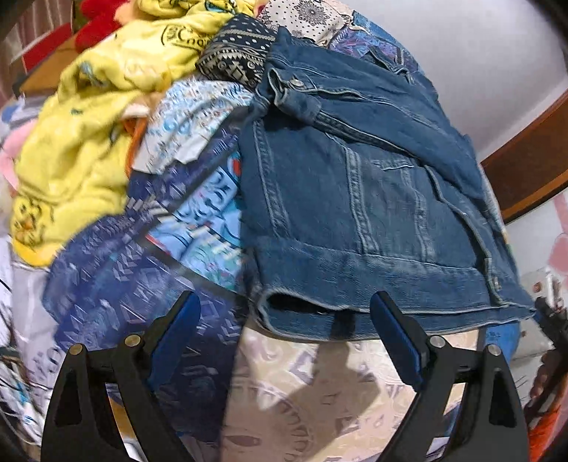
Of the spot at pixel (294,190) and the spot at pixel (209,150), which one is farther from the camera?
For the spot at pixel (209,150) versus the spot at pixel (294,190), the deeper object is the spot at pixel (209,150).
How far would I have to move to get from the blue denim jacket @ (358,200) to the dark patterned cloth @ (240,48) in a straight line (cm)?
The dark patterned cloth @ (240,48) lies at a distance from the blue denim jacket @ (358,200) of about 27.1 centimeters.
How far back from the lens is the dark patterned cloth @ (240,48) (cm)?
The photo places the dark patterned cloth @ (240,48) at a depth of 24.1 centimeters.
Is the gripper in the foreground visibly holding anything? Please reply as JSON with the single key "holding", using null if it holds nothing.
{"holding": null}
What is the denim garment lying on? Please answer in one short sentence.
The denim garment is lying on top of patterned fabric.
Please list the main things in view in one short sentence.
The view shows a blue denim garment, a yellow patterned cloth, several other patterned fabrics and black gripper fingers.
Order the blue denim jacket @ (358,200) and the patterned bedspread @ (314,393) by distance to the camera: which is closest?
The blue denim jacket @ (358,200) and the patterned bedspread @ (314,393) differ in depth, and the closer of them is the patterned bedspread.
